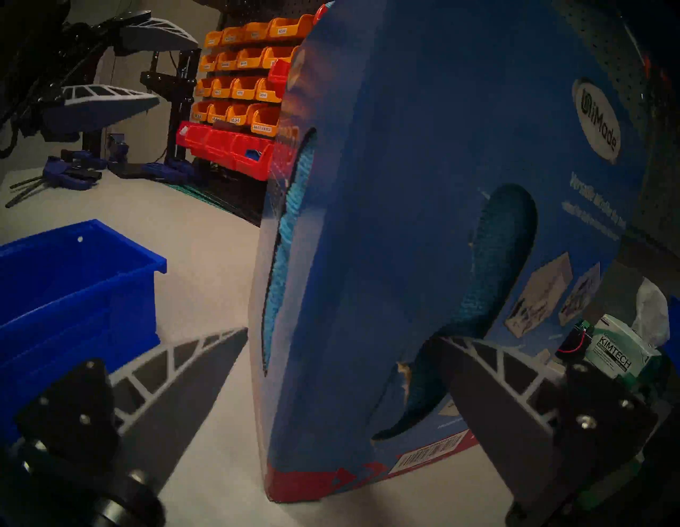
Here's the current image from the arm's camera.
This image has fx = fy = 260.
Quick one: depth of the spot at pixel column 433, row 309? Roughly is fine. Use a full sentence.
The spot at pixel column 433, row 309 is at a depth of 8 cm.
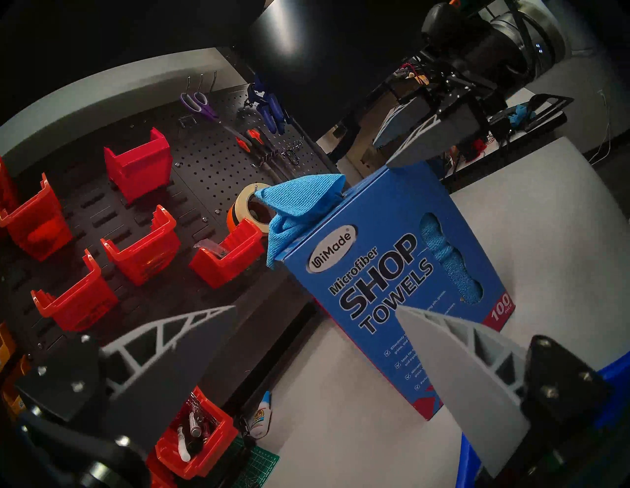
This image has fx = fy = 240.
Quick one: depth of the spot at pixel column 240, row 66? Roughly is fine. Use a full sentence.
The spot at pixel column 240, row 66 is at a depth of 81 cm.
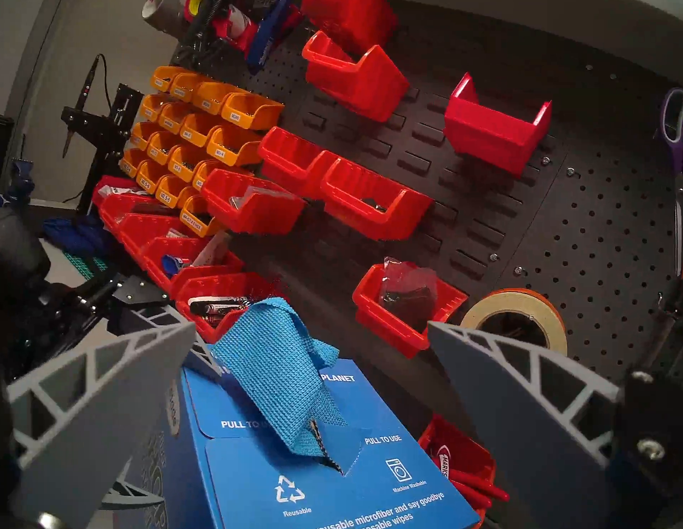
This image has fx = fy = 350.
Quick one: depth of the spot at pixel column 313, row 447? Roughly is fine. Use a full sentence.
The spot at pixel column 313, row 447 is at a depth of 21 cm.
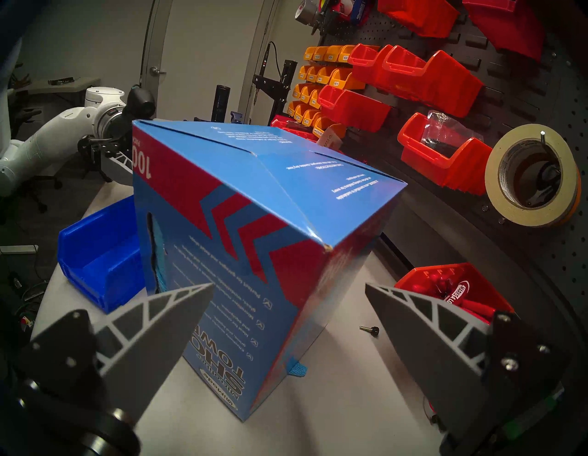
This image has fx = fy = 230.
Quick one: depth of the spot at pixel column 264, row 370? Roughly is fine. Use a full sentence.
The spot at pixel column 264, row 370 is at a depth of 14 cm.
